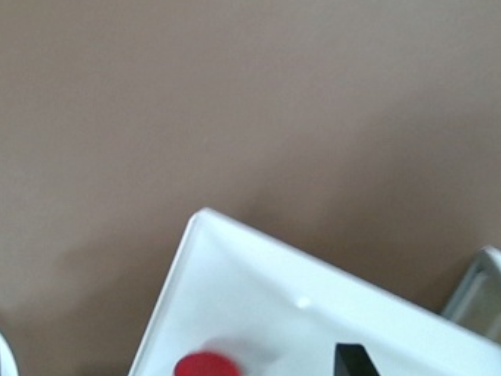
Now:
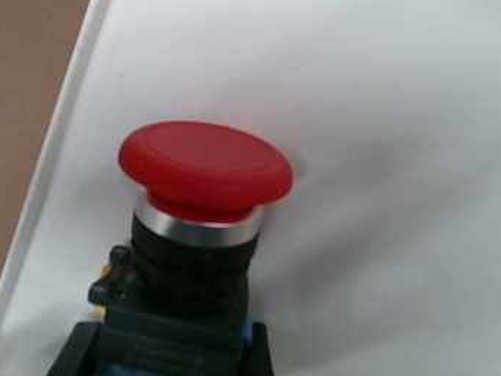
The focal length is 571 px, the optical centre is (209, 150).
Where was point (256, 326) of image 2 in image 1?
on the gripper
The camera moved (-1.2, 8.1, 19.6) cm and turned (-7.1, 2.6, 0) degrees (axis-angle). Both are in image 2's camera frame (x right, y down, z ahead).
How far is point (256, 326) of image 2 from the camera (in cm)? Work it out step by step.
Same point in image 1: it moves with the camera, so can't triangulate
Estimated depth ~ 15.7 cm
